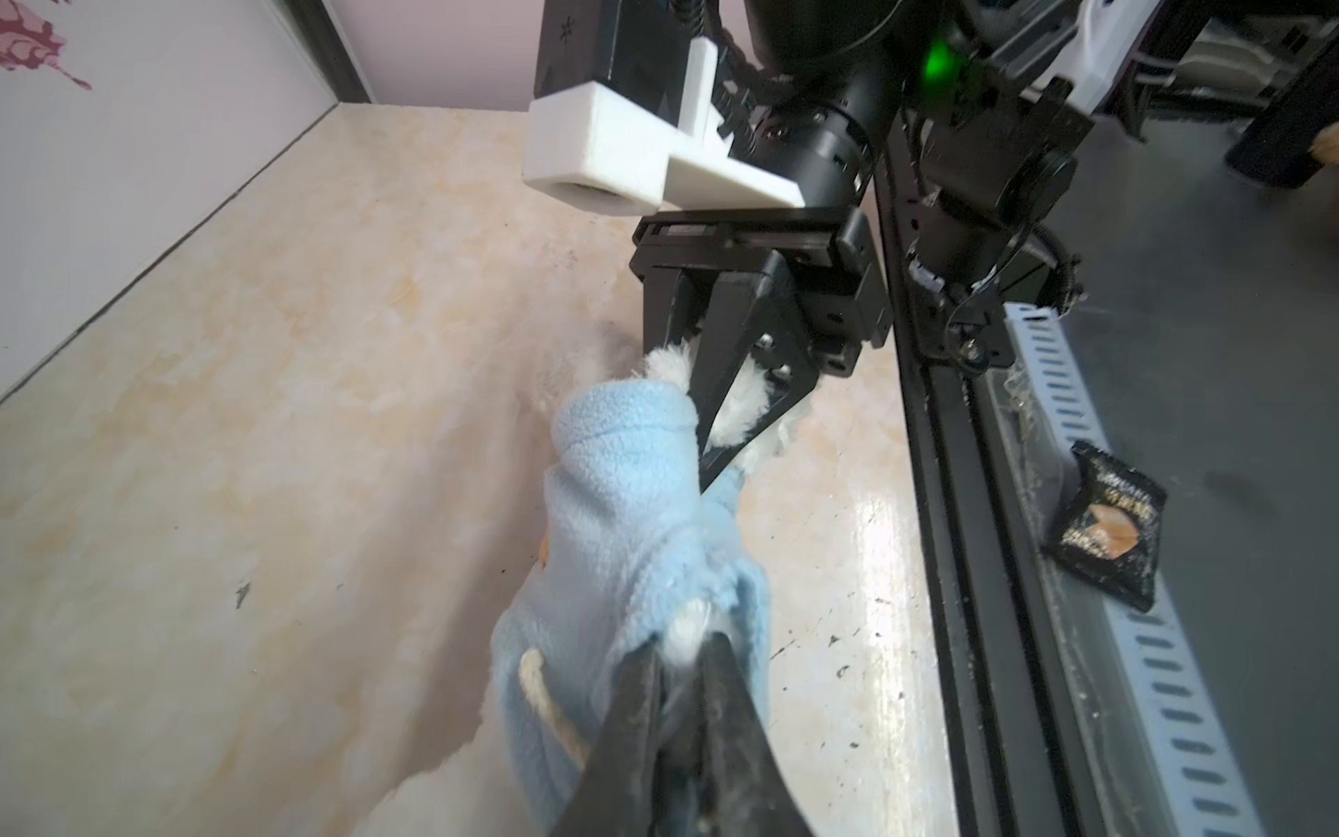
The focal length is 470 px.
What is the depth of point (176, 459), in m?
0.340
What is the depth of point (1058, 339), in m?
0.374
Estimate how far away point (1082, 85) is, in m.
0.259
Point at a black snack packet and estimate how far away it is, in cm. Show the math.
Position in the image: (1104, 533)
Edge pixels: (1097, 584), (1128, 466)
Apparent size = sqrt((1128 - 1097)^2 + (584 - 466)^2) = 122 px
Real size ≈ 7.5 cm
Distance = focal length * real size / apparent size = 470 * 7.5 / 122 = 28.9 cm
